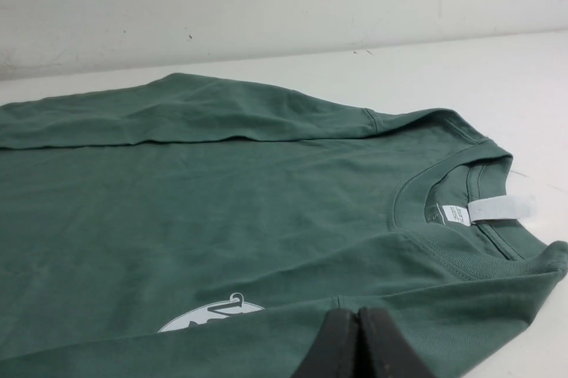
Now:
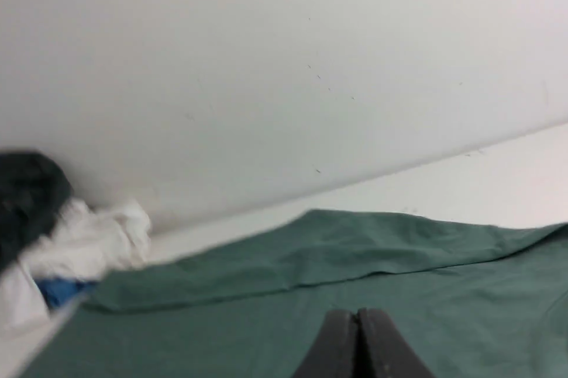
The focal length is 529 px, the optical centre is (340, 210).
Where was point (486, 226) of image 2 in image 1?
[360, 109]
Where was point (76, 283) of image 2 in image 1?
out of view
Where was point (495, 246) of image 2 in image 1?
[366, 124]
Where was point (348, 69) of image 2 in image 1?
out of view
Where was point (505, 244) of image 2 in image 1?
[376, 123]
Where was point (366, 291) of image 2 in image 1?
[224, 153]
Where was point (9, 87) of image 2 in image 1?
out of view
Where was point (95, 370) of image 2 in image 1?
out of view
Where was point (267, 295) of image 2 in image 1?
[108, 148]
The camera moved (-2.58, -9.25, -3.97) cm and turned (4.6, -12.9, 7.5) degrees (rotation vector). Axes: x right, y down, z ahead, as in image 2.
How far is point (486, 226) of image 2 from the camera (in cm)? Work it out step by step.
Same point in image 1: (360, 109)
Lens distortion: small
Corrected for the turn = (360, 109) rotated by (-4.6, 12.9, -7.5) degrees = (470, 140)
Parallax in y = 140 − 226 = -86 px
Pixels from centre = 140 − 210 = -70 px
Depth = (focal length × move down − pixels from centre × move ahead) ÷ parallax = (529 × (-9.25) − (-70) × (-3.97)) ÷ (-86) = (-4893.25 − 277.9) ÷ (-86) = -5171.15 ÷ (-86) = 60.1 cm
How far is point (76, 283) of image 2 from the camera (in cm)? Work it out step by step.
Same point in image 1: out of view, so can't triangulate
Depth ≈ 76.2 cm
